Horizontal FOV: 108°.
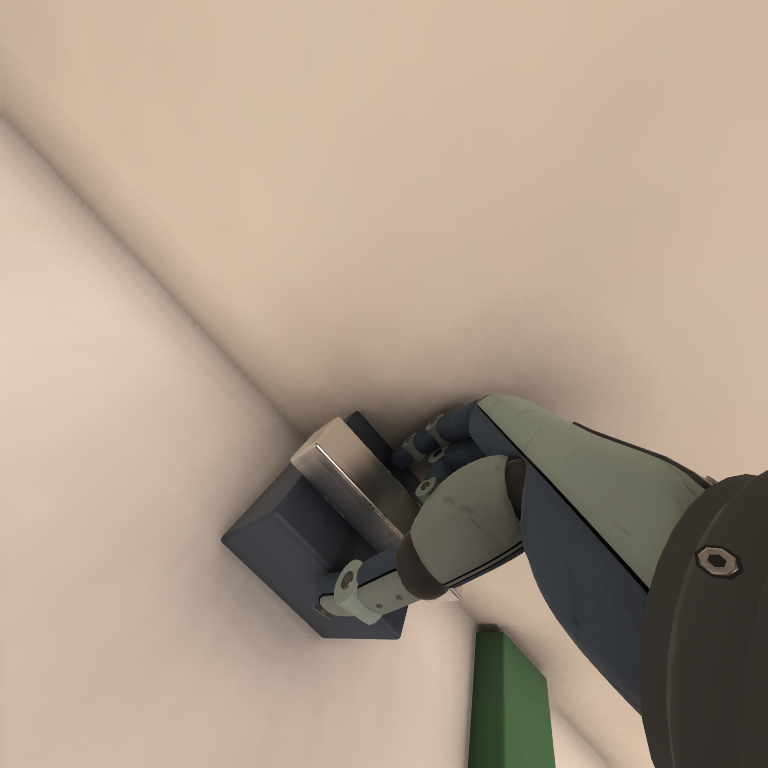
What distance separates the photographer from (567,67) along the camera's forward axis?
85 millimetres

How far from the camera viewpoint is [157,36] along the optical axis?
0.399ft

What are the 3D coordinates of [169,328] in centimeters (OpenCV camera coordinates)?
(-13.8, -3.6, 17.9)

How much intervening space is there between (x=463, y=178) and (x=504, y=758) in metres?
0.309

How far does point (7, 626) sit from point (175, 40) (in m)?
0.233

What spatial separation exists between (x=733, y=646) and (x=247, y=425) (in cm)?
19.9

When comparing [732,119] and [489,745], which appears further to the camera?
[489,745]

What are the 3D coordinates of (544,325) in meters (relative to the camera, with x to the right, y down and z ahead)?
(0.068, -0.025, 0.119)

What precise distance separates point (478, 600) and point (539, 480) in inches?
8.64

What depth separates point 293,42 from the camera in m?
0.106

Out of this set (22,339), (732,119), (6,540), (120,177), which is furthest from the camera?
(120,177)

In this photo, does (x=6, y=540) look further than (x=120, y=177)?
No

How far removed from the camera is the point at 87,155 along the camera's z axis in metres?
0.163

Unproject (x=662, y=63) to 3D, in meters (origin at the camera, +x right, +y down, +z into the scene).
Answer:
(0.079, -0.091, 0.079)

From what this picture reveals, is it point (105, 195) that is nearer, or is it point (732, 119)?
point (732, 119)

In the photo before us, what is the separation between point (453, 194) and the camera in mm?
110

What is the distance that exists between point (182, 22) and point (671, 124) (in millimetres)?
188

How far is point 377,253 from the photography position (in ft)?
0.425

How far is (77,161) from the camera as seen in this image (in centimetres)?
16.7

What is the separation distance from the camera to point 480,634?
227mm

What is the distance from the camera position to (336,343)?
0.524 feet

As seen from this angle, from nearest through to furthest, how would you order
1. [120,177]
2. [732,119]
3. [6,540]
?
1. [732,119]
2. [6,540]
3. [120,177]

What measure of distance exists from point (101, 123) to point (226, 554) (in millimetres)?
239
